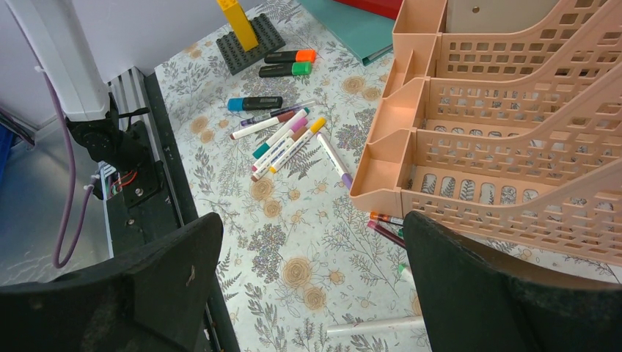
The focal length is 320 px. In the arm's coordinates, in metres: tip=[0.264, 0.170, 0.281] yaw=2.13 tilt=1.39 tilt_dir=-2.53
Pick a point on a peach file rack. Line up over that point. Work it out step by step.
Peach file rack: at (495, 186)
Going straight down, the gripper lands at: (379, 302)
Error right in the image: about 0.159 m
Error up in the image: about 0.130 m
Image right, in the arm's axes = (cos(yaw), sin(yaw)) = (cos(2.13), sin(2.13)) = (-0.531, 0.848)
Image up, in the arm's axes = (-sin(yaw), cos(yaw)) = (-0.848, -0.531)
Move = error right * image right + error up * image up = 0.159 * (-0.531, 0.848) + 0.130 * (-0.848, -0.531) = (-0.195, 0.066) m
Target = tip + move = (0.264, 0.170) + (-0.195, 0.066) = (0.069, 0.236) m
Length of the move = sqrt((-0.195)^2 + 0.066^2) = 0.206 m
Already lined up (within 0.02 m)? 0.206 >= 0.02, so no
